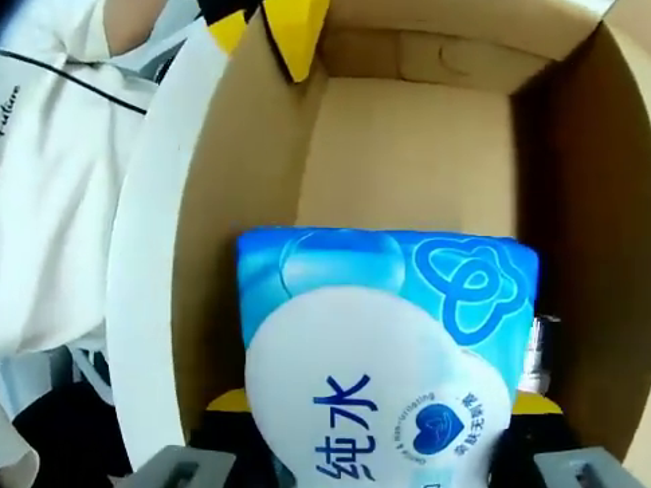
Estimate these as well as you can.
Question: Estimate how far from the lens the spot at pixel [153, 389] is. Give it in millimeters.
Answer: ~179 millimeters.

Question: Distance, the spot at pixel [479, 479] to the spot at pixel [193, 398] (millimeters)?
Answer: ~95 millimeters.

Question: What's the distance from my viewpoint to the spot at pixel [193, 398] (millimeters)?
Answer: ~78 millimeters.

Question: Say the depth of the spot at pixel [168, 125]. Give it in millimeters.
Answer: ~205 millimeters.

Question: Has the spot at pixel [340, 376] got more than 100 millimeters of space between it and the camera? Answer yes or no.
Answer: No.

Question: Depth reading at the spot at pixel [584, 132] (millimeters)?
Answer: ~83 millimeters.

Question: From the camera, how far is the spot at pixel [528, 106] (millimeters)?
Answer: ~133 millimeters.

